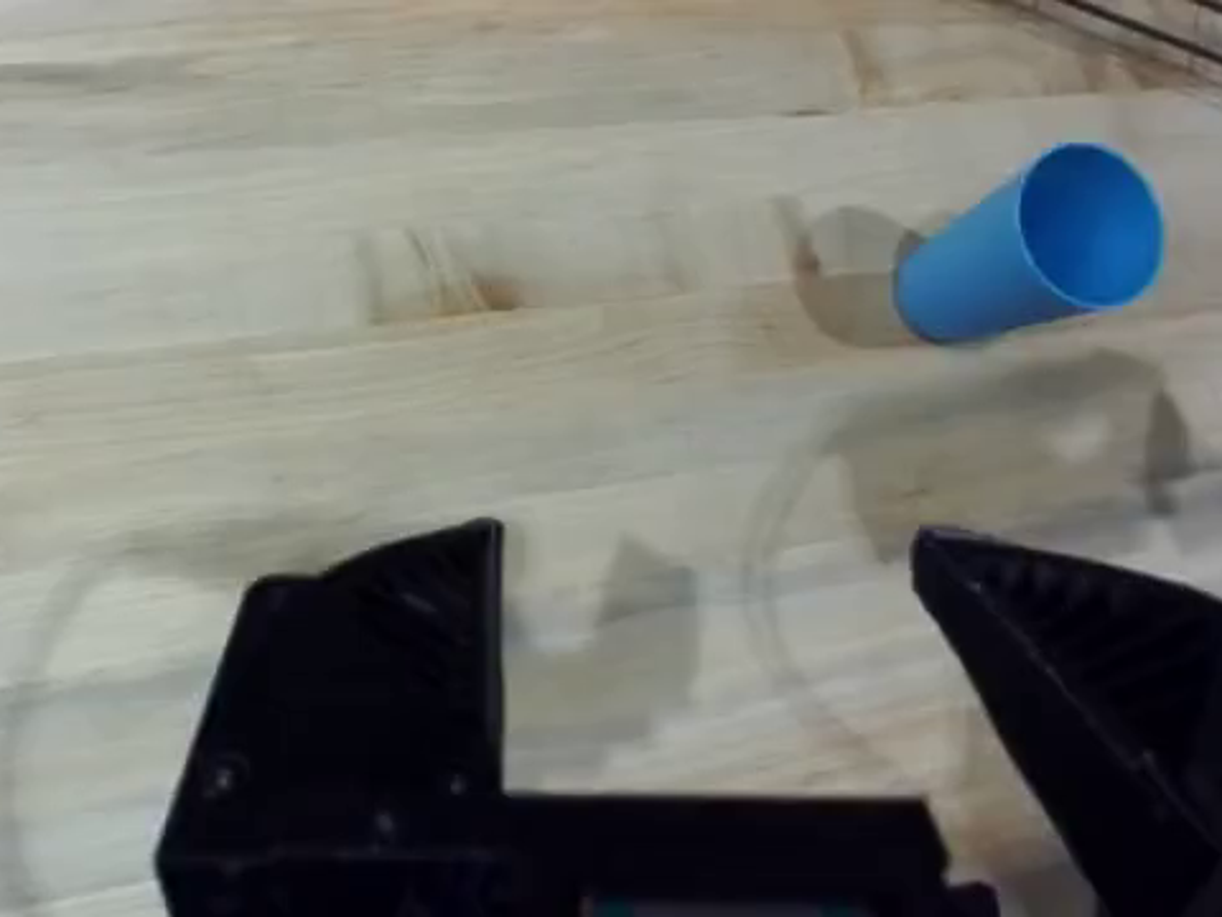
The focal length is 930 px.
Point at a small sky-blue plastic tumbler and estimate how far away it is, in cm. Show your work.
Position in the image: (996, 278)
Edge pixels: (985, 197), (1072, 313)
Apparent size = sqrt((1072 - 985)^2 + (313 - 197)^2) = 145 px
Actual size: about 6.6 cm
Depth = focal length * actual size / apparent size = 930 * 6.6 / 145 = 42.3 cm
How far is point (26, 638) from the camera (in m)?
0.40
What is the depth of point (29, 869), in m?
0.39
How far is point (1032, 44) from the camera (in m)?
0.54
